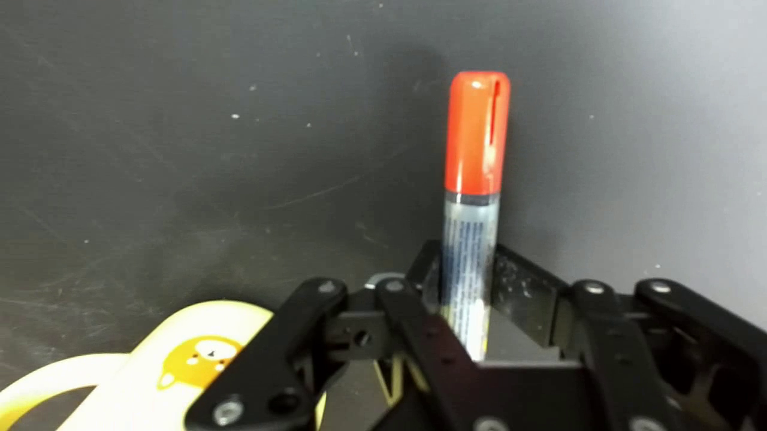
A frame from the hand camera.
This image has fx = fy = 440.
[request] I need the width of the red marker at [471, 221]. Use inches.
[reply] 0.7
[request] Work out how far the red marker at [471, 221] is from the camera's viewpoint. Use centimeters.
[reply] 14.5
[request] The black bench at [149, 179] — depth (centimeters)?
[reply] 18.2
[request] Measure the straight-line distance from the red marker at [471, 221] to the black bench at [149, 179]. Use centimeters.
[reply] 13.2
